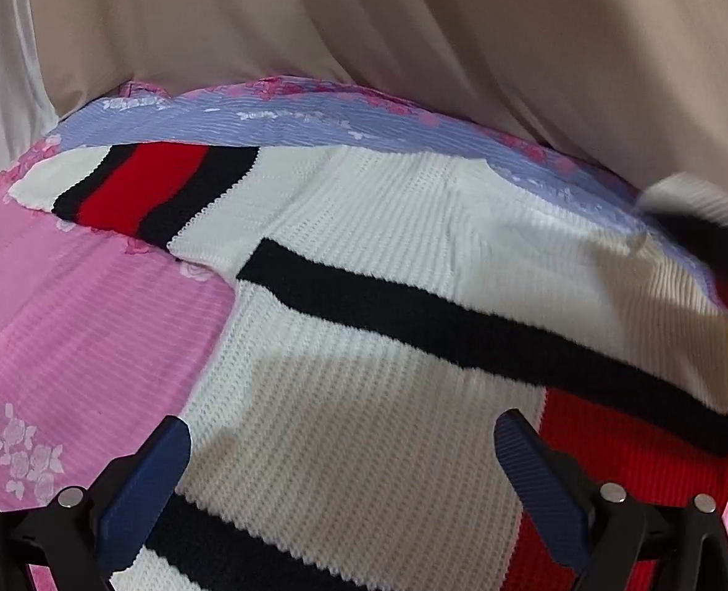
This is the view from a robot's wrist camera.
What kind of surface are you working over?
I'm working over a pink and bluish-purple fabric with a floral pattern.
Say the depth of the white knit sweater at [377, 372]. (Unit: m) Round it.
0.23 m.
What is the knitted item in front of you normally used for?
It is worn on the upper body to keep a person warm.
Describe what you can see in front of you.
A white knit sweater with black stripes and red sections is spread out on a floral-patterned fabric. One sleeve stretches out to the left, and plain beige fabric hangs or drapes behind it. My two gripper fingers show at the bottom of the view.
